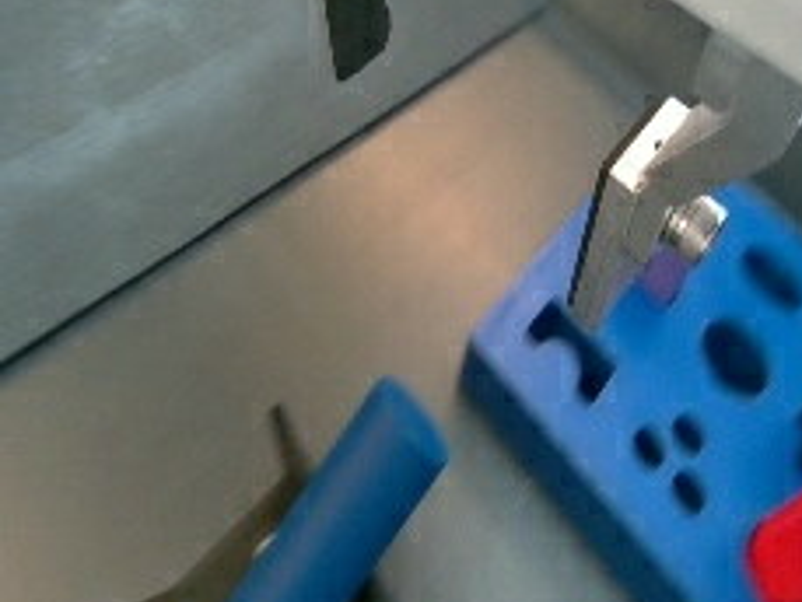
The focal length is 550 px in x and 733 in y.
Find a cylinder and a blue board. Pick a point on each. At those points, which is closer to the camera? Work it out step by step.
Cylinder: pixel (390, 453), depth ≈ 21.6 cm
Blue board: pixel (663, 435), depth ≈ 31.1 cm
Comparison: 21.6 < 31.1
Answer: cylinder
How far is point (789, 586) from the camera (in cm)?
26.0
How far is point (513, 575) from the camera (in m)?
0.32
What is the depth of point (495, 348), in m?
0.32
